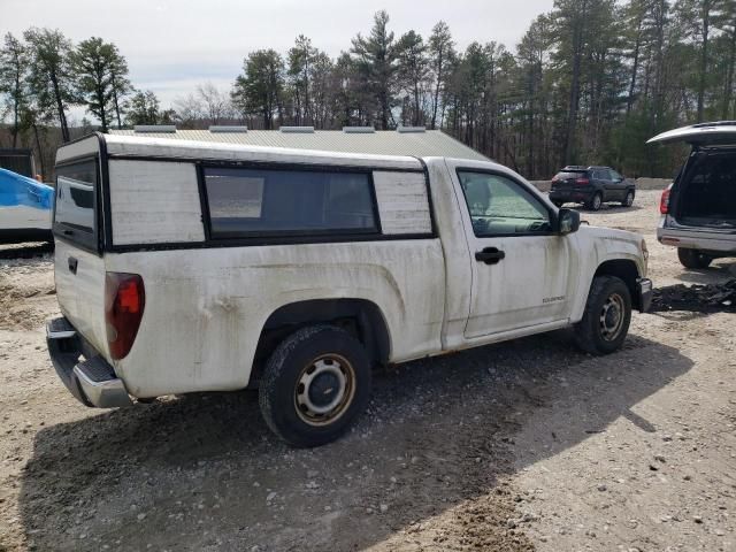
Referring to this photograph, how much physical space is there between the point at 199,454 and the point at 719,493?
3128 mm

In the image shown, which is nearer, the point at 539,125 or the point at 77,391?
the point at 77,391

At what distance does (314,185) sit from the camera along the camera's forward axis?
3.45 metres

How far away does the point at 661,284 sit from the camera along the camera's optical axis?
8391 millimetres

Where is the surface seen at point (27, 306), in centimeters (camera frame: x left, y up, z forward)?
(466, -42, 731)

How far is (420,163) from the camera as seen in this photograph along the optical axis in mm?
3910

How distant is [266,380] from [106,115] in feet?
158

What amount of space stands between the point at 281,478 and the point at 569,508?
164 cm

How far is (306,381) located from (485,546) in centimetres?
140

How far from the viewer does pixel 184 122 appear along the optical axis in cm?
4869

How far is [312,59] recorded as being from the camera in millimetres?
53031

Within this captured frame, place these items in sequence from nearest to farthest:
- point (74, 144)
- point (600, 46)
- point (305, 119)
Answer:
point (74, 144)
point (600, 46)
point (305, 119)

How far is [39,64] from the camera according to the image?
42469 millimetres

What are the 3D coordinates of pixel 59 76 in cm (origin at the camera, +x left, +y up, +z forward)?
(2491, 1610, 4312)

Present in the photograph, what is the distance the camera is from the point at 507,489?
3098 mm

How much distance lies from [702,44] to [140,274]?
52826 mm

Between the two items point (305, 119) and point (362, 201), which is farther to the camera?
point (305, 119)

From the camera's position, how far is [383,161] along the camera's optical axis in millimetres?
3717

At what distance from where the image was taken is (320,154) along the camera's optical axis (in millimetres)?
3463

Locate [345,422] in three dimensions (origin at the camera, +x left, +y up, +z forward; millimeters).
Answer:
(151, -986, 3596)

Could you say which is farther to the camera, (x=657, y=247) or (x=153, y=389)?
(x=657, y=247)

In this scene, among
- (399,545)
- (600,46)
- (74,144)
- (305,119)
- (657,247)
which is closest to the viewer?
(399,545)

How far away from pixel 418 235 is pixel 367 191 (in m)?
0.47
